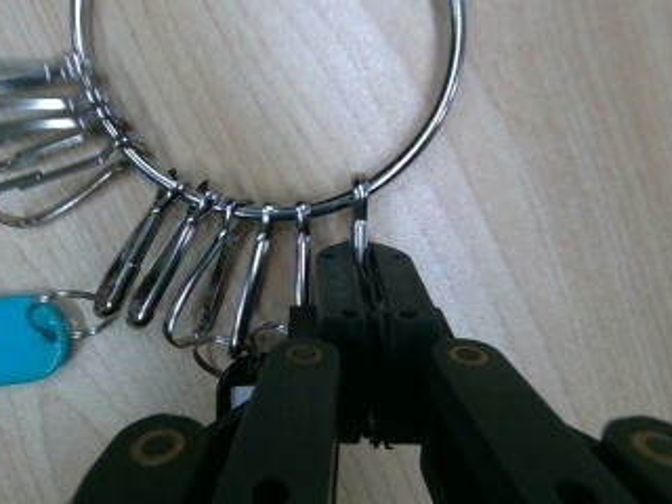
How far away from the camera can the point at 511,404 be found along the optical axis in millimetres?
61

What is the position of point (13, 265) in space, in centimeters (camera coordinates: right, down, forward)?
(-8.0, 0.3, 10.9)

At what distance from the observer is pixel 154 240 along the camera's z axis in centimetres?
11.1

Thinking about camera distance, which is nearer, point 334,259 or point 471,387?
point 471,387

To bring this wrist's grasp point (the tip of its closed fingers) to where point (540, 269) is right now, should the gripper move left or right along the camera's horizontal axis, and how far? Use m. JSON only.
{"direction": "right", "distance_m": 0.047}

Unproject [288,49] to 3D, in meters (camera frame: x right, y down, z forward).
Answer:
(-0.011, -0.048, 0.108)

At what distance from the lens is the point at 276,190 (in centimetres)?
11.2

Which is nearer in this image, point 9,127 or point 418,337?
point 418,337

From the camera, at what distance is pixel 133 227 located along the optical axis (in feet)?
0.36

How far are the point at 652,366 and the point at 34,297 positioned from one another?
15.9 cm

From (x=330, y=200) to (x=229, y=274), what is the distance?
0.03m

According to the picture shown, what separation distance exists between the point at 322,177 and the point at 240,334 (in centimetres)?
4.4

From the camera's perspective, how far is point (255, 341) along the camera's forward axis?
0.384 ft

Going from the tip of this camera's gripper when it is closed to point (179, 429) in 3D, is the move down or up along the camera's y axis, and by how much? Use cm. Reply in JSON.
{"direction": "down", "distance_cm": 1.7}

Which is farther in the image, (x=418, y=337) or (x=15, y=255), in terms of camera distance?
(x=15, y=255)

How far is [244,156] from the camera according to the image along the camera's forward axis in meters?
0.11

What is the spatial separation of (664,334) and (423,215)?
0.235 feet

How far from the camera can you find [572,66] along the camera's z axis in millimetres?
111

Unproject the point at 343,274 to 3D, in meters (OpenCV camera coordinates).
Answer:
(0.001, 0.004, 0.089)

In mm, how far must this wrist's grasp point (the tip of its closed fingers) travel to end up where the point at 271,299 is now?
22

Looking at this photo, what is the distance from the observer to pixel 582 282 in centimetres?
11.9

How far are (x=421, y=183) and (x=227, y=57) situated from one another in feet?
0.18

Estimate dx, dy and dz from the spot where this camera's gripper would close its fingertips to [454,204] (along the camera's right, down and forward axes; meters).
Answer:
(0.024, -0.018, 0.002)

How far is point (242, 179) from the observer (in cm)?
11.1

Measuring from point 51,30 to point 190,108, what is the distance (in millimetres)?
37
